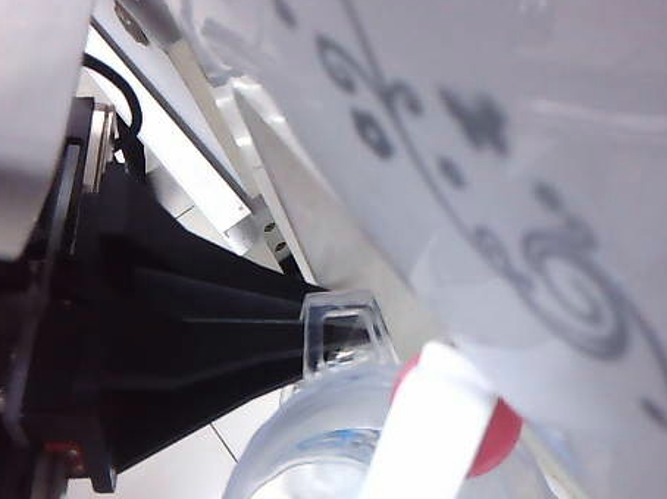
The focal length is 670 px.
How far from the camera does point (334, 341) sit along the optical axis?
0.649 ft

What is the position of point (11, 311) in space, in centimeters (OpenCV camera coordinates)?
(-6.7, 1.3, 14.7)

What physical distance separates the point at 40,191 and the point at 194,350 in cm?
7.6

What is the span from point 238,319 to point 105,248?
0.04m

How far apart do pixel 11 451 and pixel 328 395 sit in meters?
0.08

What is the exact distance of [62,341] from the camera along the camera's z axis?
15.5cm

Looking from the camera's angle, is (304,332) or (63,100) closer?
(63,100)

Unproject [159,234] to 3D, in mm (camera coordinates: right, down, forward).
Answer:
(-46, -4, 182)

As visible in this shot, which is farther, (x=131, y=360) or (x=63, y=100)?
(x=131, y=360)

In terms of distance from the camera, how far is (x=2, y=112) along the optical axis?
0.336 ft

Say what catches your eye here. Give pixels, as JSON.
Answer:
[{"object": "red collar", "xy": [503, 433]}]

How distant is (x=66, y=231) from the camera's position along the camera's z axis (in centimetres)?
17.4

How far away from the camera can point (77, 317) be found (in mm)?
158

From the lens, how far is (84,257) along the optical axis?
17.4 cm

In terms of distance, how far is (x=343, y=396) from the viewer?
0.562 ft

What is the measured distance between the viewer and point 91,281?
0.579ft

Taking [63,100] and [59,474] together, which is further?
[59,474]
